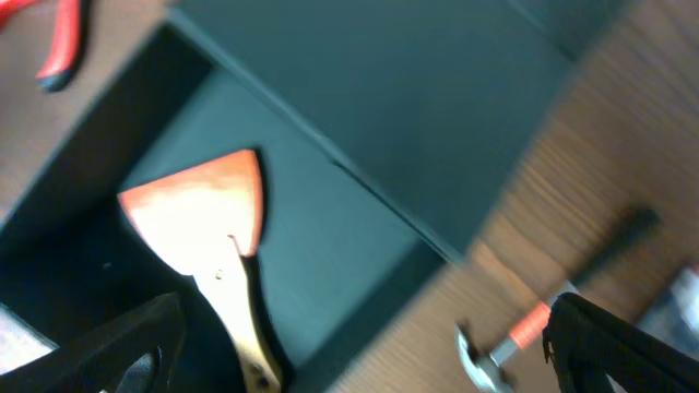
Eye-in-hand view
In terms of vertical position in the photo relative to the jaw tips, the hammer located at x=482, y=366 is further down.
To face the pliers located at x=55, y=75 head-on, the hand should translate 21 cm left and 4 cm up.
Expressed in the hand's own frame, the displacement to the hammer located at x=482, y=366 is 10 cm right, 16 cm down and 12 cm forward.
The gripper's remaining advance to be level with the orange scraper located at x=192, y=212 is 15 cm.
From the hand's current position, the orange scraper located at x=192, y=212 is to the left.
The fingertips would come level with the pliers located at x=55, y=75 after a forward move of 19 cm.
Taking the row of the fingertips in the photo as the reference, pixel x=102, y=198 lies above it.
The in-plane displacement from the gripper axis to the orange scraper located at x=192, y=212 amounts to 11 cm left and 4 cm down.
